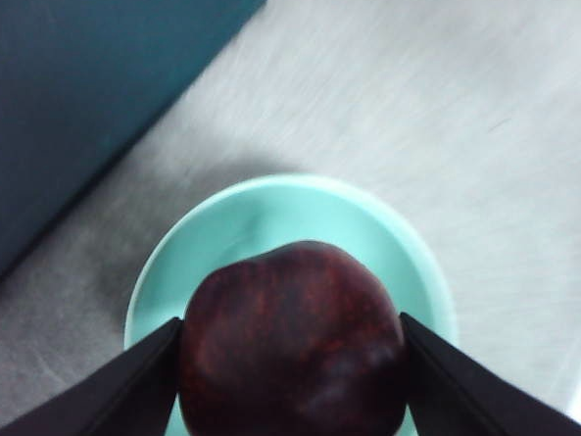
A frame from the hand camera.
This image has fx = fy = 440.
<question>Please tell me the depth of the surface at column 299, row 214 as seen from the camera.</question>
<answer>19.8 centimeters</answer>
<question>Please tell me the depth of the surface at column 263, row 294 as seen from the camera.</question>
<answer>10.4 centimeters</answer>
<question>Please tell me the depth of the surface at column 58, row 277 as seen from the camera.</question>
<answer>21.1 centimeters</answer>
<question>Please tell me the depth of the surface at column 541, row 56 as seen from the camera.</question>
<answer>28.0 centimeters</answer>
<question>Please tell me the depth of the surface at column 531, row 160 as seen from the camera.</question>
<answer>26.4 centimeters</answer>
